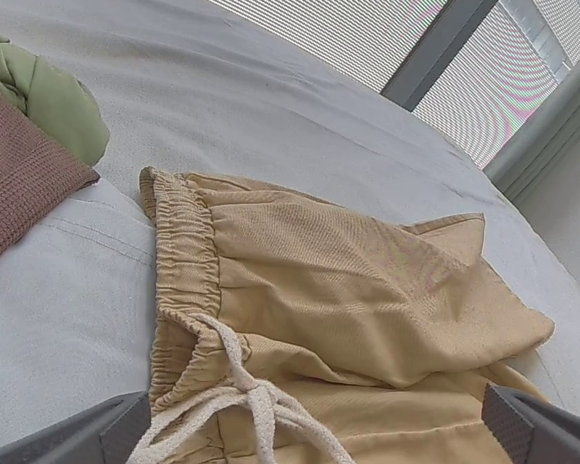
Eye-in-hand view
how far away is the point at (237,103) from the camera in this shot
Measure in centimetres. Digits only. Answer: 41.5
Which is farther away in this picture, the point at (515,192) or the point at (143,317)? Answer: point at (515,192)
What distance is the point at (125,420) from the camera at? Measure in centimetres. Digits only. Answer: 8.0
